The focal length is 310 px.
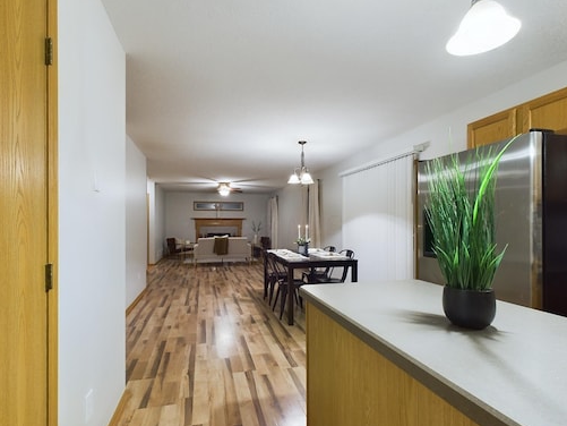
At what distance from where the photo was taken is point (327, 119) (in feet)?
12.0

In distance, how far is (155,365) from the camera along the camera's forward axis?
2.59m

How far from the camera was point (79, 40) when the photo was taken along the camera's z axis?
140 cm

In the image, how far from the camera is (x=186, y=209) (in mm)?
11529

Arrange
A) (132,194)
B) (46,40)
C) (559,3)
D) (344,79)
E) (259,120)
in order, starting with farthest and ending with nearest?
(132,194), (259,120), (344,79), (559,3), (46,40)

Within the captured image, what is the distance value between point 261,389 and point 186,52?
2.52 m

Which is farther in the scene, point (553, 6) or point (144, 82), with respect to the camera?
point (144, 82)

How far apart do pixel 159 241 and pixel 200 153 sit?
5.71 meters

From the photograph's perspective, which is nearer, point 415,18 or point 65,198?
point 65,198

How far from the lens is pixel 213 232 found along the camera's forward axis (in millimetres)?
11939

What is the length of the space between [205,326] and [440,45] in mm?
3534

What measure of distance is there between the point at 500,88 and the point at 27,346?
3.79 meters

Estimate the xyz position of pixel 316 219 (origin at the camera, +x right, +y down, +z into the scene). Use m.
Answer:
(0.75, 0.16, 7.23)

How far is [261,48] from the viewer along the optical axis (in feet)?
7.02

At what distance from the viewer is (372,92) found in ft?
9.64

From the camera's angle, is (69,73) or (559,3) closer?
(69,73)

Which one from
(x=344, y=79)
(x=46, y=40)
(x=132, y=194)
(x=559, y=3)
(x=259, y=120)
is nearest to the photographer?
(x=46, y=40)

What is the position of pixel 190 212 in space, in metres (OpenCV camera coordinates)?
(-3.60, 0.00, 11.57)

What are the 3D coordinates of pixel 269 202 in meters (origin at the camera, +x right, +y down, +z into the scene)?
(-0.56, -0.39, 11.66)

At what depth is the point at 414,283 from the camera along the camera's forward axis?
1625 mm

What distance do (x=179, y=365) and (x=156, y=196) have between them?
7.56 meters

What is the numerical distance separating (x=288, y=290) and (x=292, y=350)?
3.51 ft

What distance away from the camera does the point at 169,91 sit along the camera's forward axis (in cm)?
276
